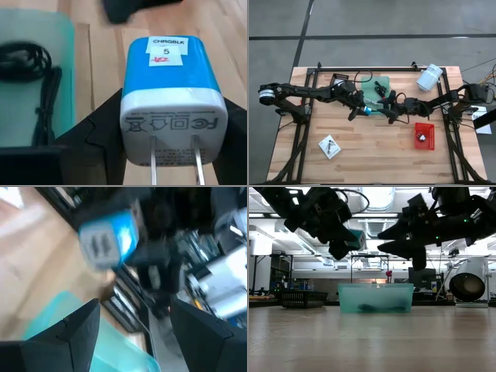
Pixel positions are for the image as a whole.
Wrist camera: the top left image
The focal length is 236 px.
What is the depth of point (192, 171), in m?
0.295
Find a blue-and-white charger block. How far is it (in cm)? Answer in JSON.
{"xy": [175, 88], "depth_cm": 7.5}
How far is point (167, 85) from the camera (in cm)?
7.7
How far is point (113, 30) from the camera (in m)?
0.410
